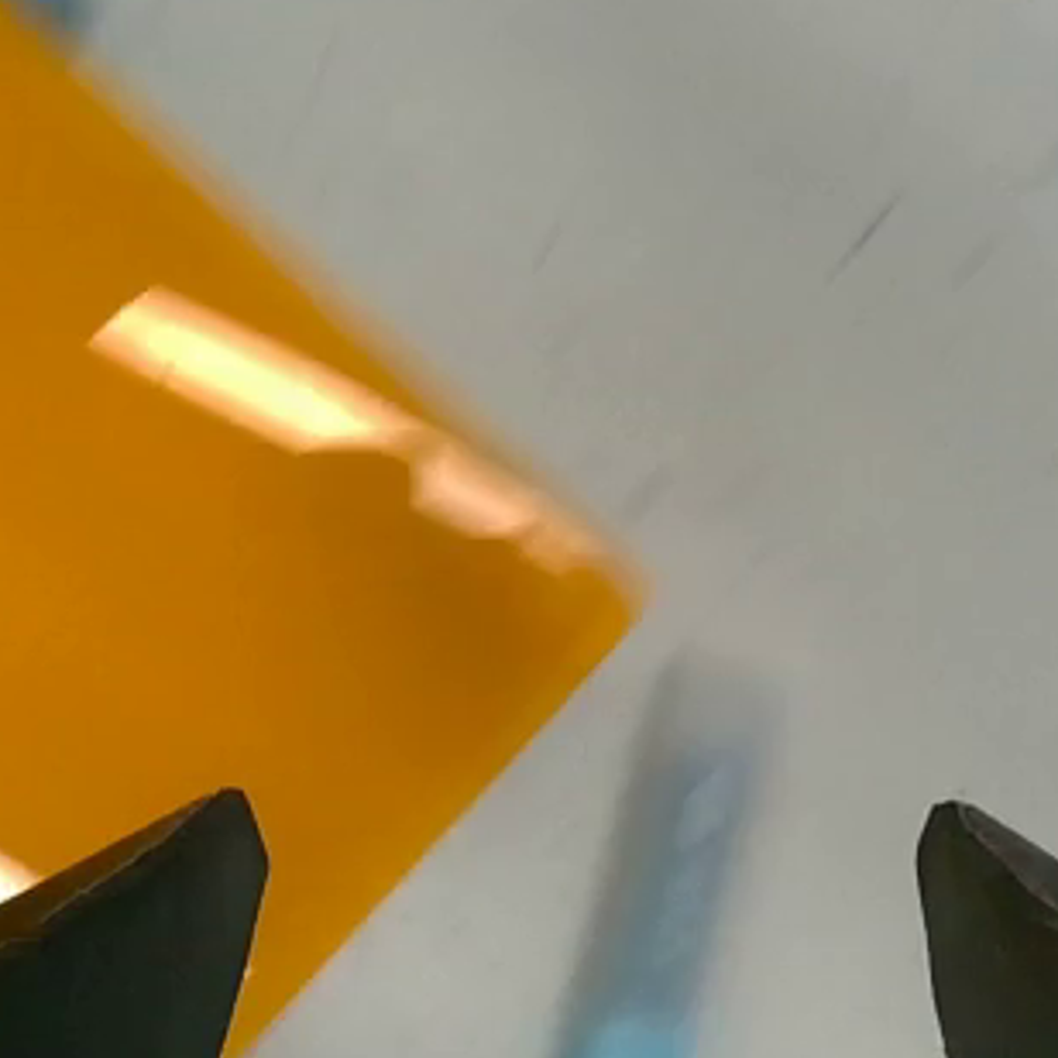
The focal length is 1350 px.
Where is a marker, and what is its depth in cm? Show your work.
Location: (650, 973)
Endpoints: (589, 931), (709, 959)
Span in the image = √((709 − 589)² + (959 − 931)²) = 123 px
Actual span ≈ 2.6 cm
Depth = focal length × actual span / span in the image = 1350 × 2.6 / 123 = 28.5 cm
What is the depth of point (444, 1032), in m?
0.277
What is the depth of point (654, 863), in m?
0.276
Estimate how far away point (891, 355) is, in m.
0.264
